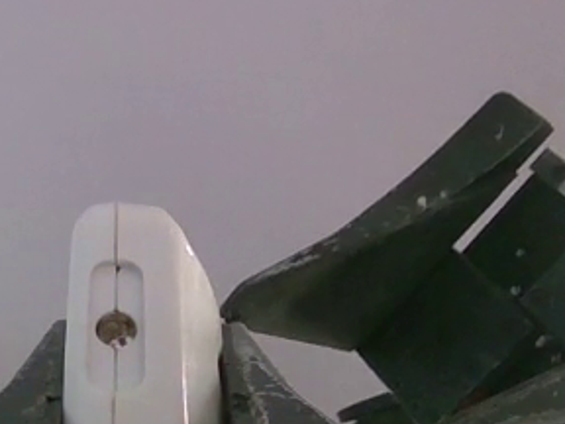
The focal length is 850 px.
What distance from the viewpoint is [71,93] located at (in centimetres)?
79.9

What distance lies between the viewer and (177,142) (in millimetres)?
818

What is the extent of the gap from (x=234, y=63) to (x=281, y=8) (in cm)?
7.1

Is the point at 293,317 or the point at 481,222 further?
the point at 481,222

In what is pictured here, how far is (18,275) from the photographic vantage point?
788 mm

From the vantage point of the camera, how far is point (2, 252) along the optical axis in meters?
0.785

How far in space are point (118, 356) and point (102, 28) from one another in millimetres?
747

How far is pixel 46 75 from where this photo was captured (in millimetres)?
795

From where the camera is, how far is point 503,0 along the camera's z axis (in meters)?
0.875

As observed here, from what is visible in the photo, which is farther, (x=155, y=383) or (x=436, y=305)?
(x=436, y=305)

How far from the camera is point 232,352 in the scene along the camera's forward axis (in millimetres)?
129

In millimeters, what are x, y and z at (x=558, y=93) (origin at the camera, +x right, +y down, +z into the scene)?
(267, -117, 883)

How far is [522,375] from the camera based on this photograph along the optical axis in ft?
0.908

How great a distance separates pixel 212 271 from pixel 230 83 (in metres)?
0.184

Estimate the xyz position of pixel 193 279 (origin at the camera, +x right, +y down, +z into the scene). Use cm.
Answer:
(-1.3, 0.9, 11.6)

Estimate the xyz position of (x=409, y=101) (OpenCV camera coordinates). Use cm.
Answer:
(12.0, -10.8, 85.8)

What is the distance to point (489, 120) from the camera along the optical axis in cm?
28.9

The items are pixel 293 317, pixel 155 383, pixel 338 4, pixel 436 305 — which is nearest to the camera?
pixel 155 383

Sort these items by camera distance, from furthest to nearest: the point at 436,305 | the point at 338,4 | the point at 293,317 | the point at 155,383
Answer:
1. the point at 338,4
2. the point at 436,305
3. the point at 293,317
4. the point at 155,383

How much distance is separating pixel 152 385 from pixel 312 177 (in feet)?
2.441

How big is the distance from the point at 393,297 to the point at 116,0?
23.78 inches

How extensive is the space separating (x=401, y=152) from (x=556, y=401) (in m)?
0.645

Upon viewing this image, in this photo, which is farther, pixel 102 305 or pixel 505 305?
pixel 505 305
